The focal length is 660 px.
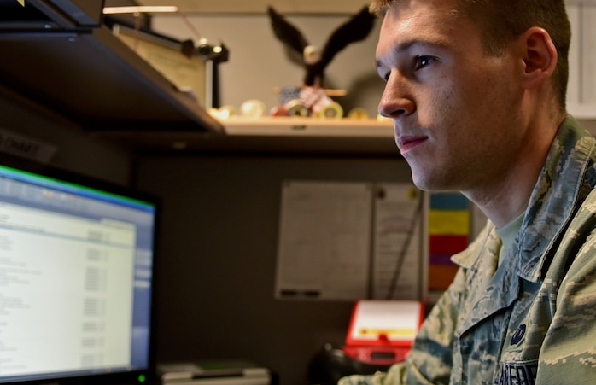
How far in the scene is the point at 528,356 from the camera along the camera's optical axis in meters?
0.65

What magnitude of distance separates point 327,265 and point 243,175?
0.28 meters

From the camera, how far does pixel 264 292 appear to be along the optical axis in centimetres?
145

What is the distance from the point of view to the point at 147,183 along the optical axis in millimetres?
1517

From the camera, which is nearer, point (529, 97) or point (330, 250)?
point (529, 97)

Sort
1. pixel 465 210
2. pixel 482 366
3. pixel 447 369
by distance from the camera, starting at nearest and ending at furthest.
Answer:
pixel 482 366 < pixel 447 369 < pixel 465 210

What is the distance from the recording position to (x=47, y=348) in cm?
95

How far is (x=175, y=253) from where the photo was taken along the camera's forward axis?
4.90 feet

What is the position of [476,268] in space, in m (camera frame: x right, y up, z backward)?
(0.26, -0.11, -0.96)

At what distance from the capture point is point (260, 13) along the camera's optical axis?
1566mm

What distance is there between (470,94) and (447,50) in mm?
61

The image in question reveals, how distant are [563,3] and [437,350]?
0.53 m

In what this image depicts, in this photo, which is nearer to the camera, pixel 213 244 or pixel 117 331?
pixel 117 331

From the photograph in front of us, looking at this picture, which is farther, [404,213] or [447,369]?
[404,213]

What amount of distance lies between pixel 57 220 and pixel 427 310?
775mm

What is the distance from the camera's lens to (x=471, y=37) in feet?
2.66

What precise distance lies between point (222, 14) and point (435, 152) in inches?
36.2

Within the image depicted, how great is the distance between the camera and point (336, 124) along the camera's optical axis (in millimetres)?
1270

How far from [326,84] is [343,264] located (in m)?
0.41

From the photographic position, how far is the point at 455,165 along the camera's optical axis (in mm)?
809

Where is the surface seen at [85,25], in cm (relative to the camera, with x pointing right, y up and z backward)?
(-26, 20, -81)

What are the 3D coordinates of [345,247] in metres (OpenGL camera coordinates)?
(0.10, -0.12, -1.44)

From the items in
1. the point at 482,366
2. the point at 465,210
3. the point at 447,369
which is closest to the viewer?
the point at 482,366
